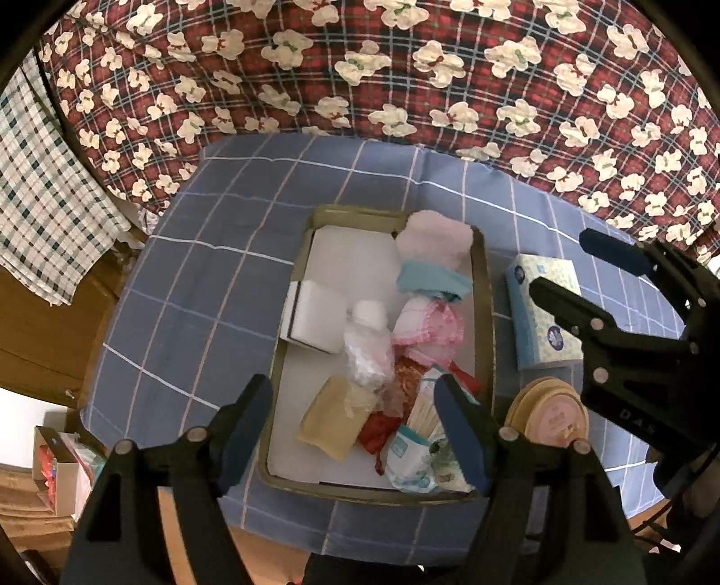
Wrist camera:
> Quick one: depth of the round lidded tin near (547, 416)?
About 0.204 m from the camera.
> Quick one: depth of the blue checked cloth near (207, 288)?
About 0.306 m from the camera.
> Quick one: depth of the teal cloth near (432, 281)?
About 0.235 m from the camera.
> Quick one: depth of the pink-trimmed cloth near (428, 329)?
About 0.218 m from the camera.
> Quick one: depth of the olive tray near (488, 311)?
About 0.250 m from the camera.
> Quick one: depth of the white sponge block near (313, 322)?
About 0.236 m from the camera.
